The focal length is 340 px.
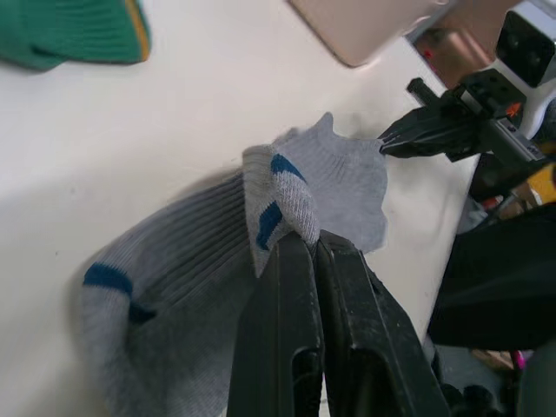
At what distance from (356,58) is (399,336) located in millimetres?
384

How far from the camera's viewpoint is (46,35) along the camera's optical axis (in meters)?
0.148

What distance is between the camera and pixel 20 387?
0.339ft

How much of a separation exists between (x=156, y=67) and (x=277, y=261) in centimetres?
18.0

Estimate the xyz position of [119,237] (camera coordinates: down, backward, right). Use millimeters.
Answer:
(12, -143, -67)

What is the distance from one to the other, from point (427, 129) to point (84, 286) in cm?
22.5

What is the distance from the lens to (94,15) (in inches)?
6.86

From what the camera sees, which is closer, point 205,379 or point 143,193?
point 205,379

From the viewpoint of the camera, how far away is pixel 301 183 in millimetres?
99

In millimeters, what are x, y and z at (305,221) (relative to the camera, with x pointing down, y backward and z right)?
(3, -87, 7)

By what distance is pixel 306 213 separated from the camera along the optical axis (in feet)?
0.291

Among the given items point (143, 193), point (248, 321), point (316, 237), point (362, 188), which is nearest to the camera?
point (248, 321)

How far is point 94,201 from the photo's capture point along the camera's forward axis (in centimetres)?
14.5

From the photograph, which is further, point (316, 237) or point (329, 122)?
point (329, 122)

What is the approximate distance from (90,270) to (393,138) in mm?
197

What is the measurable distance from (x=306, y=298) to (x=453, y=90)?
257mm

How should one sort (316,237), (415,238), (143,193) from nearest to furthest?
(316,237)
(143,193)
(415,238)

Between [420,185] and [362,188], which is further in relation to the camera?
[420,185]

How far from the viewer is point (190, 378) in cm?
11.4

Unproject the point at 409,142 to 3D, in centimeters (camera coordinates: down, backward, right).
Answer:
(-4.5, -23.2, 9.0)

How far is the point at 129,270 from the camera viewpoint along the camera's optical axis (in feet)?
0.380

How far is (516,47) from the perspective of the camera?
230 mm
